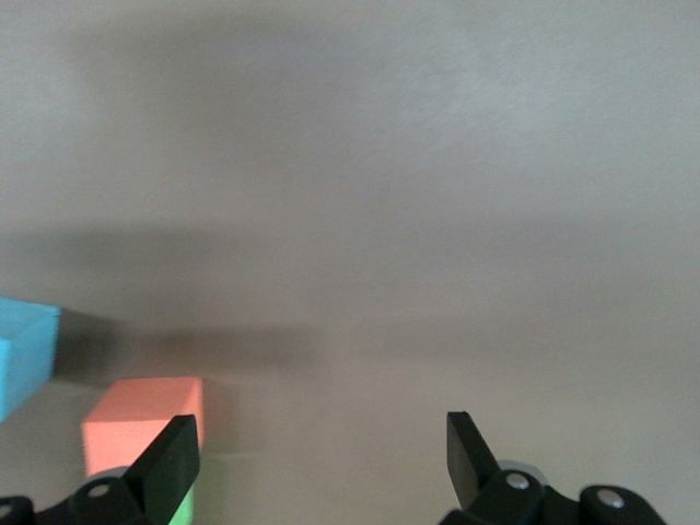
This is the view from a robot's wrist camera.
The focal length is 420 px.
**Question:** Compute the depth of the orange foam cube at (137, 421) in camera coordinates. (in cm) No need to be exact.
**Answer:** About 27 centimeters from the camera.

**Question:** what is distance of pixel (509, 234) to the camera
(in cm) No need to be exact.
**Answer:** 34 centimeters from the camera.

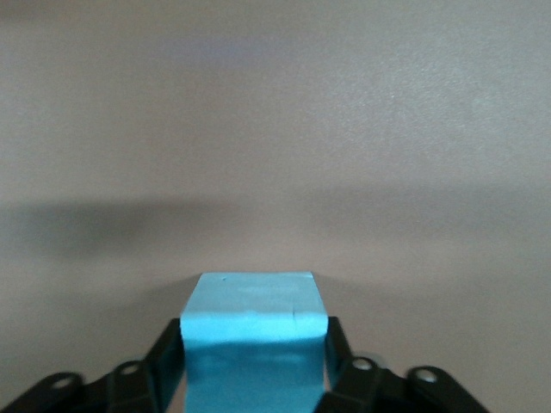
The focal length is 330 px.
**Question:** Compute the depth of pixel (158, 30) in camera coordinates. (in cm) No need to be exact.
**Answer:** About 17 centimeters from the camera.

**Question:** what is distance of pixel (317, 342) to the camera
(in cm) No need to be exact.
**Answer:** 14 centimeters from the camera.

